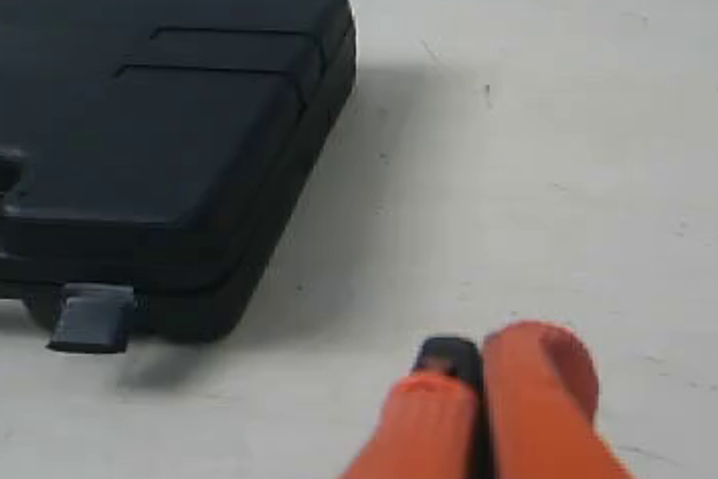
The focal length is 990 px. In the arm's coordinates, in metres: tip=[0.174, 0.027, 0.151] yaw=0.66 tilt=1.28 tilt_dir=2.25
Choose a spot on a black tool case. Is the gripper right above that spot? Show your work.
Black tool case: pixel (75, 144)
Spot straight below the gripper: below the picture
Gap right in the picture ≈ -0.170 m
Gap up in the picture ≈ 0.246 m
Picture right, in the arm's axes = (cos(yaw), sin(yaw)) = (cos(0.66), sin(0.66)) = (0.790, 0.613)
Picture up, in the arm's axes = (-sin(yaw), cos(yaw)) = (-0.613, 0.790)
Move = gap right · picture right + gap up · picture up = -0.170 · (0.790, 0.613) + 0.246 · (-0.613, 0.790) = (-0.285, 0.090) m
Target = tip + move = (0.174, 0.027) + (-0.285, 0.090) = (-0.111, 0.117) m
Distance to move = √((-0.285)² + 0.090²) = 0.299 m
Lined up (within 0.02 m)? 0.299 ≥ 0.02, so no
